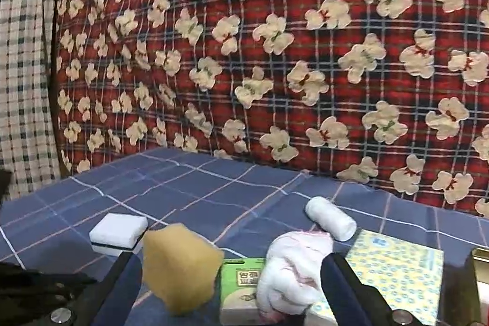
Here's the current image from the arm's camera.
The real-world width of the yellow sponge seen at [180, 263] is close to 7cm.
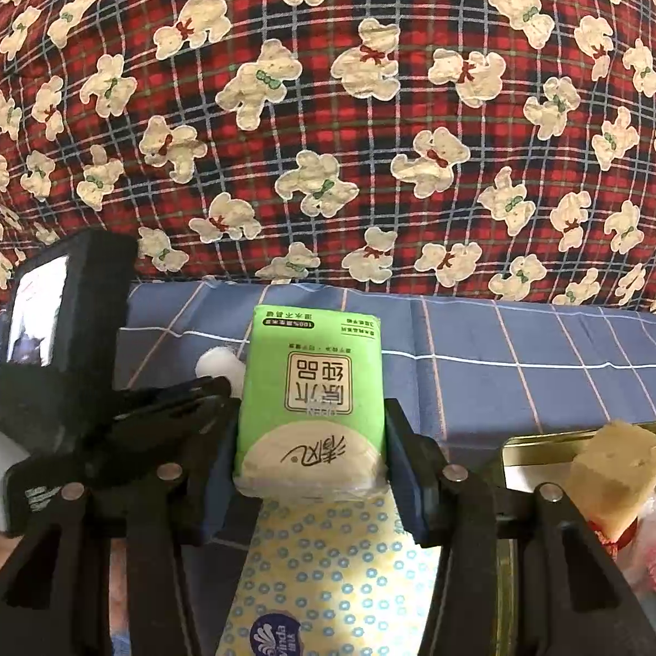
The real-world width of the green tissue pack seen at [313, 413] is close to 5cm.
